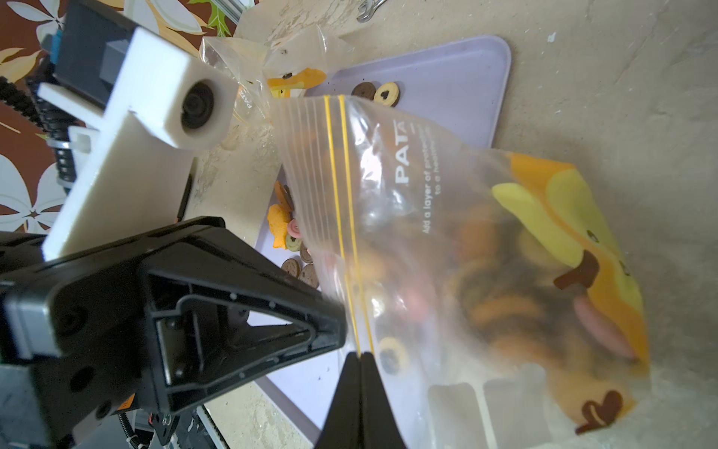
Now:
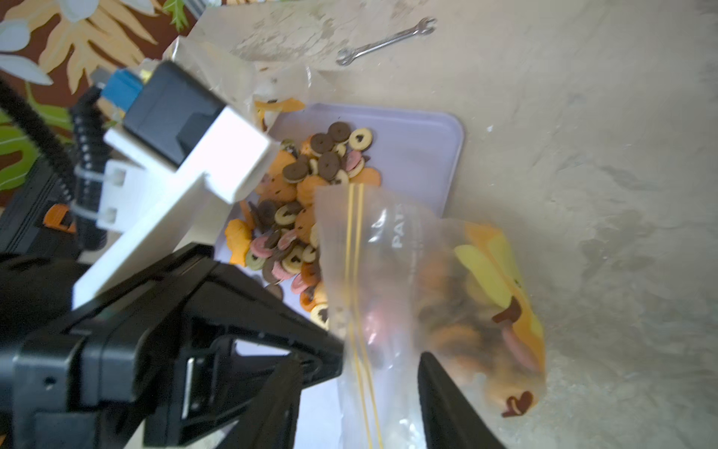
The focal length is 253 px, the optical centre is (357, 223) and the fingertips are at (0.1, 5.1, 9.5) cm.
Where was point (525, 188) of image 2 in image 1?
[614, 104]
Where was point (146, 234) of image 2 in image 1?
[91, 187]
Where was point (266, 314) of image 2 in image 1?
[243, 274]
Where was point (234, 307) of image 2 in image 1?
[203, 266]
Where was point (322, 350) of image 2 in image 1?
[314, 315]
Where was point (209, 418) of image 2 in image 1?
[199, 386]
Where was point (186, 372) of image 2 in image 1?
[157, 334]
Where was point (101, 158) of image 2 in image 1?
[65, 125]
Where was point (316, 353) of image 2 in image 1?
[306, 319]
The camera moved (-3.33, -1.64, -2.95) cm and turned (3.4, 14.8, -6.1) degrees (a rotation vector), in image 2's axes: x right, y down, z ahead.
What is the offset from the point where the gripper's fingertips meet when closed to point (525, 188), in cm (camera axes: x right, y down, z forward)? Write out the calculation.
Same point in image 1: (614, 104)
Lens distortion: small, but non-square pixels can throw off triangulation
Estimated depth ~ 25.2 cm
Right of the camera ~ 16.9 cm
Down from the camera ~ -3.3 cm
From the fingertips = (right, down, depth) - fingertips = (16.9, -3.3, 25.2) - (0.1, 5.1, 9.5) = (16.8, -8.4, 15.7) cm
Between the fingers? no
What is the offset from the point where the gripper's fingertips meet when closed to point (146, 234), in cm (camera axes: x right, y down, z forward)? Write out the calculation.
Same point in image 1: (91, 187)
Lens distortion: small
Without the rotation = (91, 187) rotated by (-3.4, -14.8, 6.1) degrees = (-90, 147)
Disparity in x = -90 - 146 = -236 px
Pixels from centre = -90 - 357 = -447 px
Depth = (focal length * move right - pixels from centre * move ahead) / disparity = (253 * (-3.33) - (-447) * (-2.95)) / (-236) = (-842.49 - 1318.65) / (-236) = -2161.14 / (-236) = 9.2 cm
Right of the camera = (x - centre x) * depth / focal length = (146 - 357) * 9.2 / 253 = -7.7 cm
Down from the camera = (y - centre y) * depth / focal length = (234 - 223) * 9.2 / 253 = 0.4 cm
From the fingertips = (right, down, depth) - fingertips = (-7.7, 0.4, 9.2) - (0.1, 5.1, 9.5) = (-7.8, -4.7, -0.3) cm
Between the fingers? no
